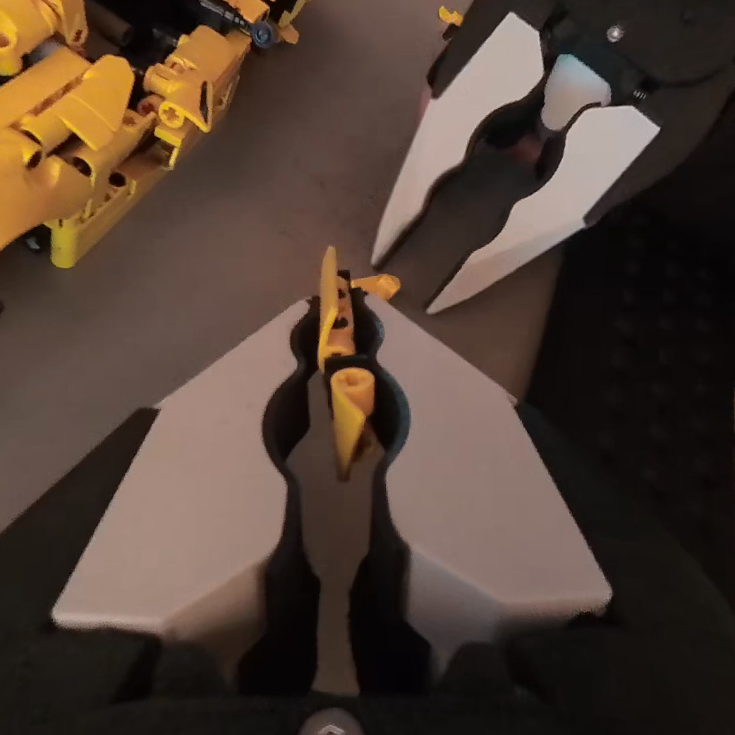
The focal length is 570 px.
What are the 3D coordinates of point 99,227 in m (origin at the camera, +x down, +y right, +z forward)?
(-0.043, -0.082, 0.170)

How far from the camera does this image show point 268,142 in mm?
231

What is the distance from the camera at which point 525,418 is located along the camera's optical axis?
9.5 cm

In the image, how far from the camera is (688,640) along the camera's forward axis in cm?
6.4

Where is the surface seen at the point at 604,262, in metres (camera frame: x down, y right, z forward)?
(-0.051, 0.113, 0.275)

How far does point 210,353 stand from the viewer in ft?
0.583

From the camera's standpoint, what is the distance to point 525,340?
0.826ft

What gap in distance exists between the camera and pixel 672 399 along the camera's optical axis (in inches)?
9.78

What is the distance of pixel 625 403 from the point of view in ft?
0.761

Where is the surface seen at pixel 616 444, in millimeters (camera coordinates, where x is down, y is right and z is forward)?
(28, 94, 219)

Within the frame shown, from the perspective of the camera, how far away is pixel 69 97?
135mm

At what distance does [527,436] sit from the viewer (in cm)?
9.1
